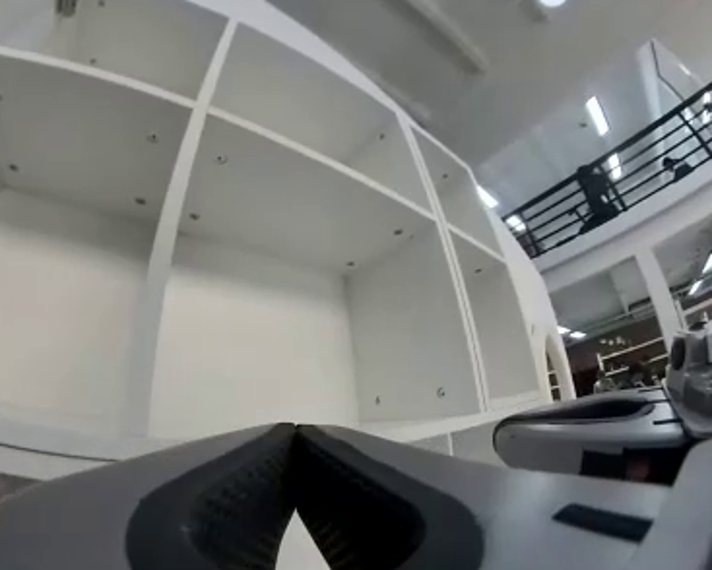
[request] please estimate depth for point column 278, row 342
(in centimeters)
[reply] 47.5 cm.
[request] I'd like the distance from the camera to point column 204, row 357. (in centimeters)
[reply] 38.2 cm.
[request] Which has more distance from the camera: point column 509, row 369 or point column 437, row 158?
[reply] Point column 437, row 158.
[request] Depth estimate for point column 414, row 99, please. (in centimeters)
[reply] 453.8 cm.
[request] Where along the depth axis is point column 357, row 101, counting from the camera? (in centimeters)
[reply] 57.9 cm.
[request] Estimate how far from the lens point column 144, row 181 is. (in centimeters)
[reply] 30.9 cm.
